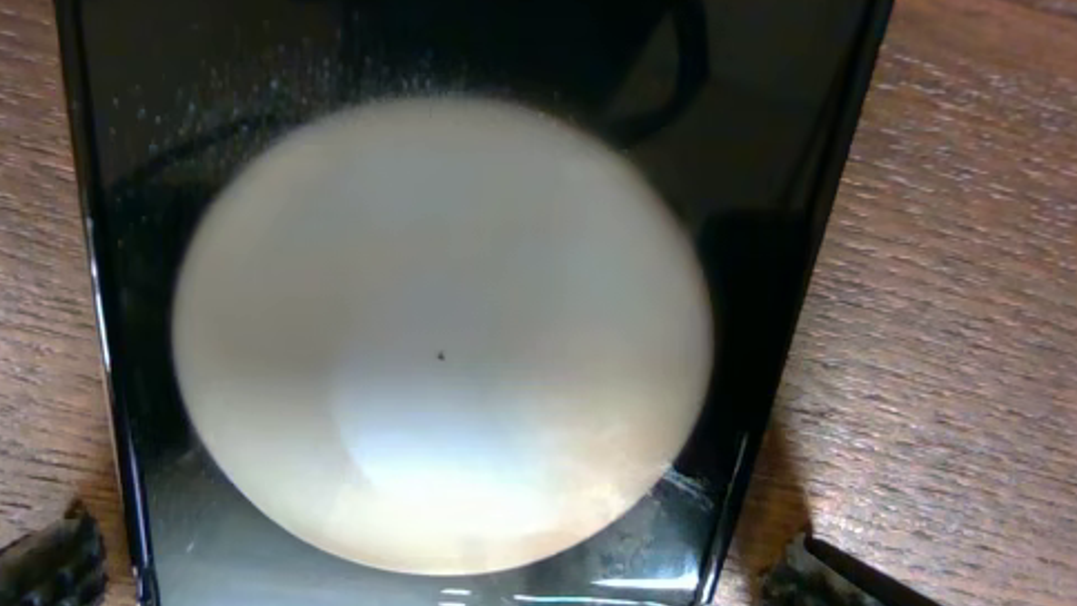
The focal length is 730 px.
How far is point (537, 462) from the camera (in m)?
0.082
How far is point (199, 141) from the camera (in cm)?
7.1
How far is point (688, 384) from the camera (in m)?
0.080
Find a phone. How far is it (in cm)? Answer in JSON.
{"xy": [677, 27], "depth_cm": 6.6}
